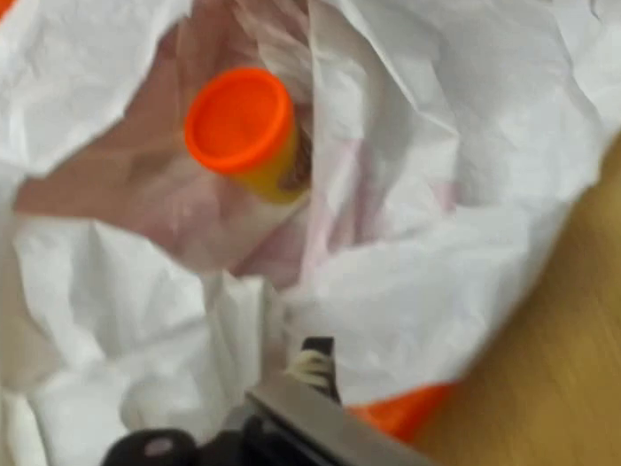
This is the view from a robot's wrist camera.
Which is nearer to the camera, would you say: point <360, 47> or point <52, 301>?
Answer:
Point <52, 301>
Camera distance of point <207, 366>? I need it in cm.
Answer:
21.9 centimetres
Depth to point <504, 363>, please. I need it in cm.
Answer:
26.0 centimetres
